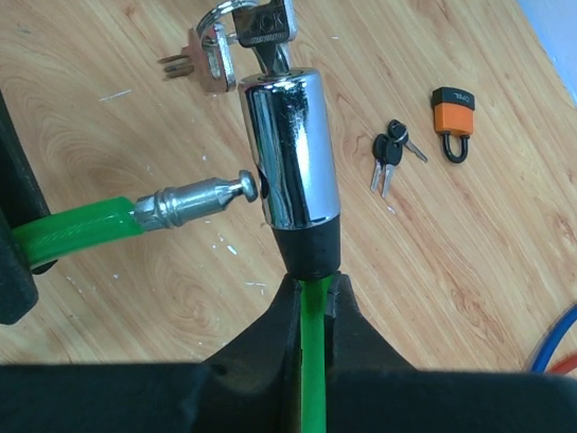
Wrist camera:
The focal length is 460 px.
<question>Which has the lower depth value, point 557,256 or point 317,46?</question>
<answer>Point 317,46.</answer>
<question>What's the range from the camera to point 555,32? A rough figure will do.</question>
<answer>Approximately 54cm.</answer>
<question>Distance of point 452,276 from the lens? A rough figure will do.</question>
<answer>Approximately 42cm.</answer>
